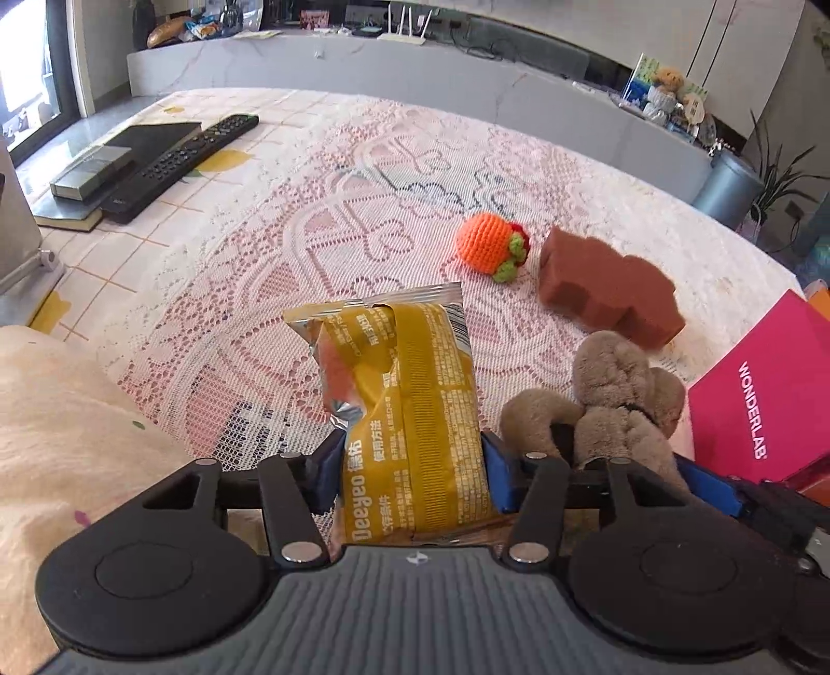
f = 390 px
Question: If a cover slid in from the right edge of the image, would the brown sponge near (592, 284) be hidden before or after the yellow snack pack near (393, 357)?
1. before 2. after
Answer: 1. before

Question: If the brown sponge near (592, 284) were perfectly sharp in this shot, would any blur on the yellow snack pack near (393, 357) come from it being behind the focus or in front of the focus?
1. in front of the focus 2. behind the focus
Answer: 1. in front of the focus

Question: Is a small leftward camera yaw a good way to centre the brown sponge near (592, 284)?
1. no 2. yes
Answer: 1. no

Question: Measuring distance in pixels from the image's bottom edge, which of the yellow snack pack near (393, 357) or the plush toy near (491, 244) is closer?
1. the plush toy 2. the yellow snack pack
Answer: 2. the yellow snack pack

Question: In a depth map where nearer surfaces are rendered brighter, which of the brown sponge near (592, 284) or the yellow snack pack near (393, 357) would appear darker?
1. the yellow snack pack 2. the brown sponge
Answer: 2. the brown sponge

